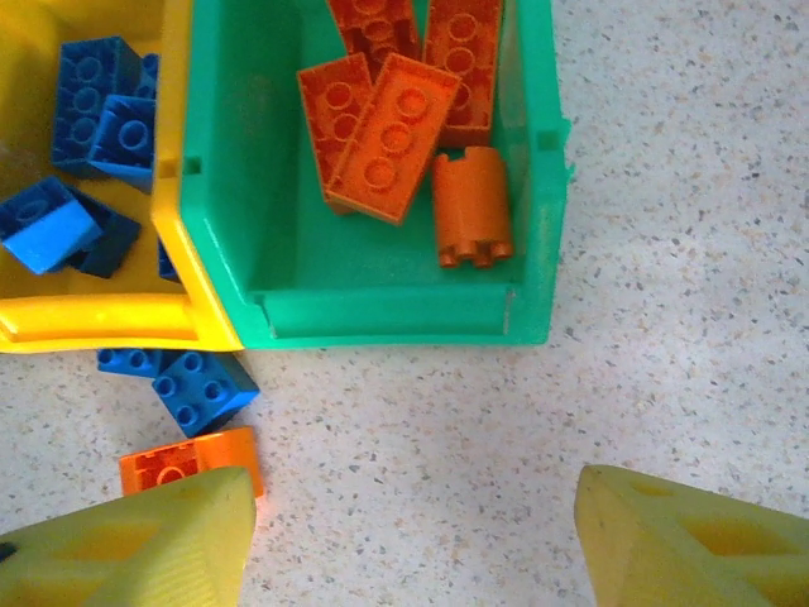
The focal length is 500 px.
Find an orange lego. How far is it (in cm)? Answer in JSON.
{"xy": [383, 165], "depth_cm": 19.7}
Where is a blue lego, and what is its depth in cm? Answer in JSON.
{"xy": [206, 386], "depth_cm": 21.0}
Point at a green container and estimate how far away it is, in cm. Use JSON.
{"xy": [301, 275], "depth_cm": 22.8}
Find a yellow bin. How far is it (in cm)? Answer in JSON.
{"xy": [68, 309], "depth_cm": 20.0}
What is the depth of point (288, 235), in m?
0.220
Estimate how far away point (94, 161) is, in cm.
20.5
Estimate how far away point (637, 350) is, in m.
0.205
